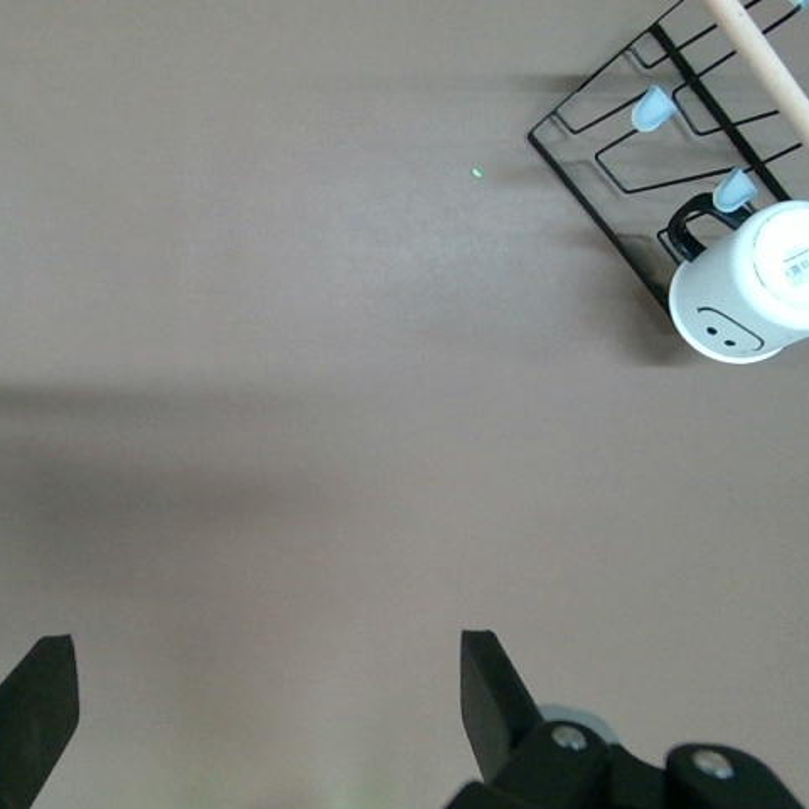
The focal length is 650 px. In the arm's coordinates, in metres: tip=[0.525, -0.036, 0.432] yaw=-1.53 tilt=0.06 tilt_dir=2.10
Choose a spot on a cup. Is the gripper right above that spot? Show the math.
Cup: at (759, 290)
Spot straight below the gripper: (322, 403)
Offset right in the picture: about 0.282 m
Offset up in the picture: about 0.094 m
Picture right, in the arm's axes = (cos(yaw), sin(yaw)) = (cos(-1.53), sin(-1.53)) = (0.041, -0.999)
Picture up, in the arm's axes = (-sin(yaw), cos(yaw)) = (0.999, 0.041)
Move = offset right * picture right + offset up * picture up = 0.282 * (0.041, -0.999) + 0.094 * (0.999, 0.041) = (0.105, -0.278) m
Goal = tip + move = (0.525, -0.036) + (0.105, -0.278) = (0.630, -0.314) m
Length of the move = sqrt(0.105^2 + (-0.278)^2) = 0.297 m
Lined up (within 0.02 m)? 0.297 >= 0.02, so no
